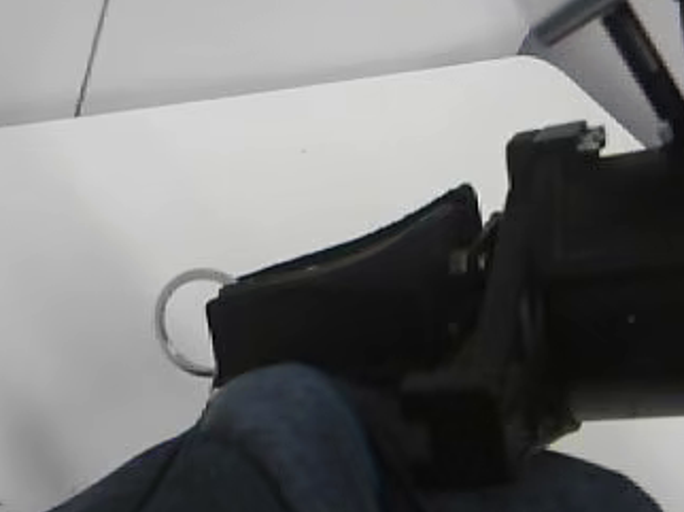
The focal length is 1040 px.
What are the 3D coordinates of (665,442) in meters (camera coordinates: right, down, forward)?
(0.160, 0.092, 0.514)

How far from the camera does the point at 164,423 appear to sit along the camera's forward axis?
414 mm

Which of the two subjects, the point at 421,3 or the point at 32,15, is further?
the point at 421,3

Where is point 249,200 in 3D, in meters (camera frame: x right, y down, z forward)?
(-0.047, -0.028, 0.529)

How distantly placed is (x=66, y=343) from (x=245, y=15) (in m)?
0.19

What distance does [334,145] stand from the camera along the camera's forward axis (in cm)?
58.8

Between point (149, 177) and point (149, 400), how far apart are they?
0.13m

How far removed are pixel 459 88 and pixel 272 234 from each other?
21.8 centimetres

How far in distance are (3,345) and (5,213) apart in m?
0.07

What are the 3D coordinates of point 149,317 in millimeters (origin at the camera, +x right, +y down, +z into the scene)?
(-83, 27, 451)

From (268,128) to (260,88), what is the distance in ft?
0.08

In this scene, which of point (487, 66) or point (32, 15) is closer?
point (32, 15)

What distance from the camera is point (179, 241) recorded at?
49.2cm

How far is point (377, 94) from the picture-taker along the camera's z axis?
63.4cm

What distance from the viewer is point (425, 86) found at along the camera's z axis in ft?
2.18

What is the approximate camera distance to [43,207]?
0.47 metres

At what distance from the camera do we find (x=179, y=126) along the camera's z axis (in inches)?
21.19

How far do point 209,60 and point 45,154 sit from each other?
97 mm

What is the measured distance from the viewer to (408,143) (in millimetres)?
617

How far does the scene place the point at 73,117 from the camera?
0.50m
